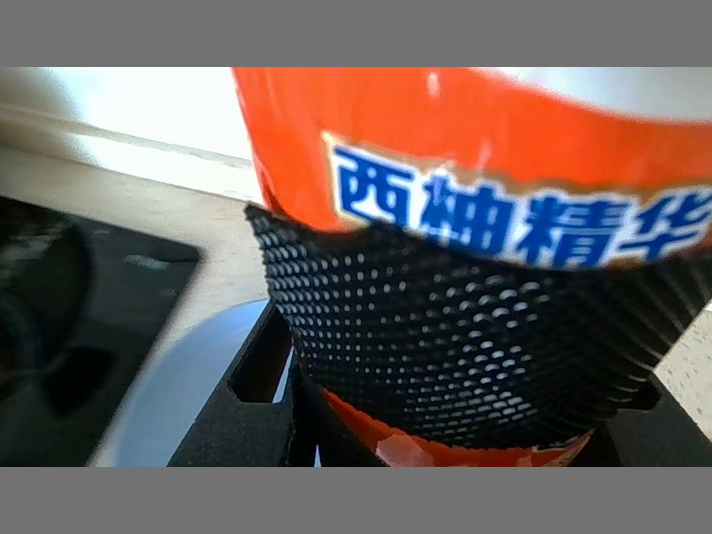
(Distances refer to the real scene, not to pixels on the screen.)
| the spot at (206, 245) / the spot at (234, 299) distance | 6.3 cm |
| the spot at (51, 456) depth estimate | 32.5 cm |
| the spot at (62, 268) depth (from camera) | 41.2 cm |
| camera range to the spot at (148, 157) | 43.8 cm |
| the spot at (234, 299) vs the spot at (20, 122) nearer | the spot at (234, 299) |
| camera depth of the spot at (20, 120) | 45.4 cm |
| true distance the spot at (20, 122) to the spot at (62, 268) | 14.8 cm |
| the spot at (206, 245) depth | 40.9 cm |
